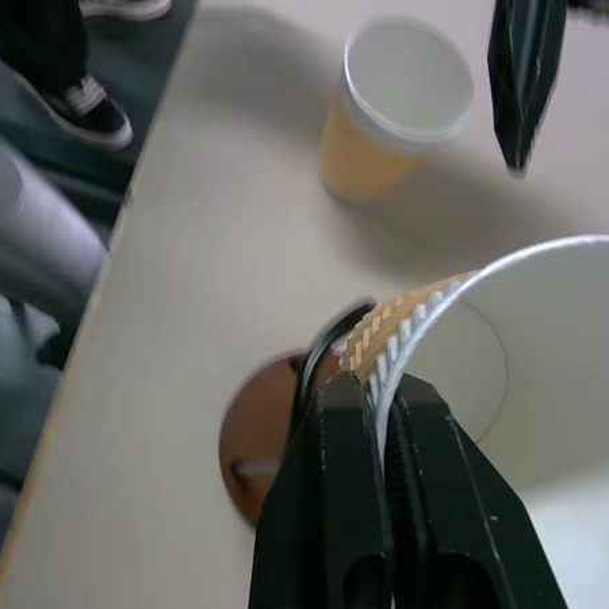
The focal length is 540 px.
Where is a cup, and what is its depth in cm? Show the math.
Pixel: (406, 87)
Edge pixels: (336, 97), (458, 129)
Apparent size = √((458 - 336)² + (129 - 97)²) = 126 px
Actual size ≈ 6.6 cm
Depth = focal length · actual size / apparent size = 540 · 6.6 / 126 = 28.3 cm
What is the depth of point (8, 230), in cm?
39.3
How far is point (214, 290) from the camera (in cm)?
30.4
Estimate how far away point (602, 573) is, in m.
0.102
